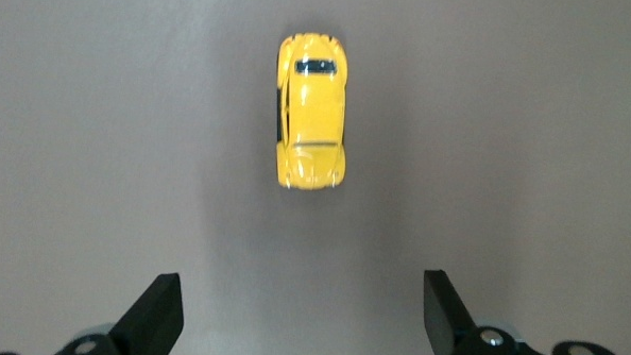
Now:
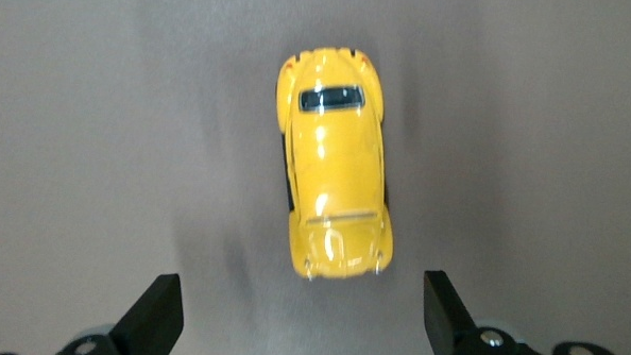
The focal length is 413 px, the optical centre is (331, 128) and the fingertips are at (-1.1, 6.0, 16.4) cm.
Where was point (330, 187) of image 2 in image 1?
[308, 125]
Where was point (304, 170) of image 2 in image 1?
[293, 112]
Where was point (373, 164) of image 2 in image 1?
[337, 114]
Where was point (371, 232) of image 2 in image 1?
[331, 157]
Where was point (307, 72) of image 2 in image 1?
[300, 48]
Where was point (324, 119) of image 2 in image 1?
[308, 80]
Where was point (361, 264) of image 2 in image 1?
[323, 180]
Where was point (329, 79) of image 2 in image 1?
[313, 54]
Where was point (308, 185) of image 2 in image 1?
[295, 123]
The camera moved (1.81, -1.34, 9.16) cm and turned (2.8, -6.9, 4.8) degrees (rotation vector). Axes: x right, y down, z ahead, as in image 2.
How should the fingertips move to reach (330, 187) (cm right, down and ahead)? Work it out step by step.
Same point in image 1: (308, 125)
Lens distortion: small
With the camera's turn undone = (308, 125) rotated by (-2.8, 6.9, -4.8) degrees = (358, 145)
Parallax in y = 145 - 187 = -42 px
Pixels from centre = 145 - 128 = 17 px
Depth = (focal length × move down - pixels from centre × move ahead) / parallax = (413 × (-1.34) - 17 × 9.16) / (-42) = (-553.42 - 155.72) / (-42) = -709.14 / (-42) = 16.9 cm
Right of the camera = (x - centre x) × depth / focal length = (330 - 331) × 16.9 / 413 = 0.0 cm
Down from the camera = (y - centre y) × depth / focal length = (187 - 128) × 16.9 / 413 = 2.4 cm
Offset = (right, down, depth) - fingertips = (0.0, 2.4, 16.9) - (-1.1, 6.0, 16.4) = (1.1, -3.6, 0.5) cm
Between the fingers? no
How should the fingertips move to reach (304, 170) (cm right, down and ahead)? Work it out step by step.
Same point in image 1: (293, 112)
Lens distortion: small
With the camera's turn undone = (293, 112) rotated by (-2.8, 6.9, -4.8) degrees = (342, 133)
Parallax in x = 342 - 304 = 38 px
Pixels from centre = 342 - 331 = 11 px
Depth = (focal length × move right - pixels from centre × move ahead) / parallax = (413 × 1.81 - 11 × 9.16) / 38 = (747.53 - 100.76) / 38 = 646.77 / 38 = 17.0 cm
Right of the camera = (x - centre x) × depth / focal length = (304 - 331) × 17.0 / 413 = -1.1 cm
Down from the camera = (y - centre y) × depth / focal length = (170 - 128) × 17.0 / 413 = 1.7 cm
Offset = (right, down, depth) - fingertips = (-1.1, 1.7, 17.0) - (-1.1, 6.0, 16.4) = (0.0, -4.3, 0.6) cm
Between the fingers? no
